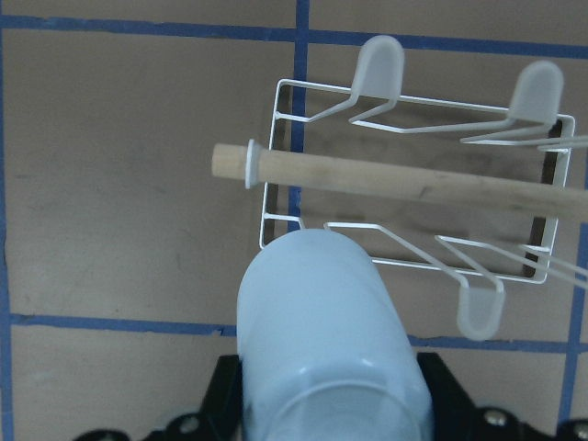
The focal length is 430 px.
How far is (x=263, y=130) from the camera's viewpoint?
336 mm

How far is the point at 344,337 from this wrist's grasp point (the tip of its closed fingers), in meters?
0.041

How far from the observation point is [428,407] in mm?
126

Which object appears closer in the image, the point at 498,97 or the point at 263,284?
the point at 263,284

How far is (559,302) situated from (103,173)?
1.262ft

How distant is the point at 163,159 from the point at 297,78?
12.3cm

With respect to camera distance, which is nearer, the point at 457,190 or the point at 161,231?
the point at 457,190

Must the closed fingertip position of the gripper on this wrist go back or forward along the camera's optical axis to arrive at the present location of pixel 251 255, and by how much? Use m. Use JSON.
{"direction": "forward", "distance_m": 0.187}

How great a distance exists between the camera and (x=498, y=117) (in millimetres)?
332

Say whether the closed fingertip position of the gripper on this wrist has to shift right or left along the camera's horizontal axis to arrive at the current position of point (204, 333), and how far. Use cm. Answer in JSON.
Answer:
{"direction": "left", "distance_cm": 8.8}

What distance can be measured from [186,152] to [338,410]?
26.4cm

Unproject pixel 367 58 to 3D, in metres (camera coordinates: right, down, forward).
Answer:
(0.029, -0.066, 0.175)

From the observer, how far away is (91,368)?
14.16 inches

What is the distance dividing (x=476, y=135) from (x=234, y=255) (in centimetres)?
21.3

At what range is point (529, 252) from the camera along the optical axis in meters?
0.319

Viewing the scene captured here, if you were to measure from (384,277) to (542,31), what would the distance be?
0.225 m

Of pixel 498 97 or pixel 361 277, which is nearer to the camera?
pixel 361 277

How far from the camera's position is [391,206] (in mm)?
340

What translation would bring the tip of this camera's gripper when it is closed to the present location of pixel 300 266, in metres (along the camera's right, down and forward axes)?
(-0.010, -0.040, 0.003)

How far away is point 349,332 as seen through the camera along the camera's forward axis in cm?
12.9

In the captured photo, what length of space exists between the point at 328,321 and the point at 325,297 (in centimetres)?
1.2

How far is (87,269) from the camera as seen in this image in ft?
1.147

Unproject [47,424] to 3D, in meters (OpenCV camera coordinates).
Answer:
(-0.214, 0.176, 0.366)

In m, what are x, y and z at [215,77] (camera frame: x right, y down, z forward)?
(-0.062, -0.111, 0.331)

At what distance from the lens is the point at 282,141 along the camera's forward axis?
33.6cm
